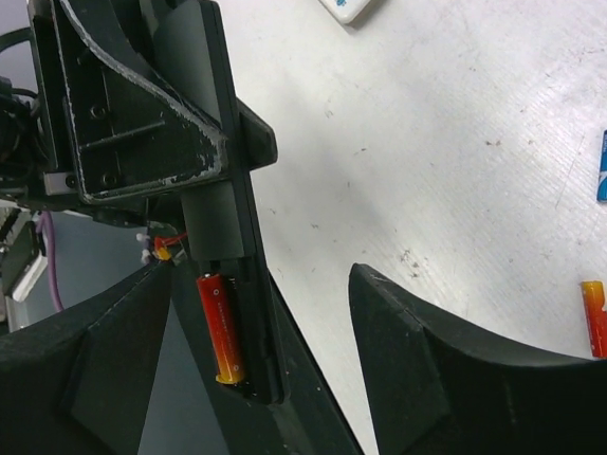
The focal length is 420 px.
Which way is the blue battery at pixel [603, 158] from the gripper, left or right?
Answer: right
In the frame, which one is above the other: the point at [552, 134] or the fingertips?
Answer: the point at [552, 134]
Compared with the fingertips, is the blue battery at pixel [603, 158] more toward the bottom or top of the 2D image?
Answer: top
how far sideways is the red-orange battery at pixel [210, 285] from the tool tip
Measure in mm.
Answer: left: 18 mm
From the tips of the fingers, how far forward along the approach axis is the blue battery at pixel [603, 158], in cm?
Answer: ~10.4 cm
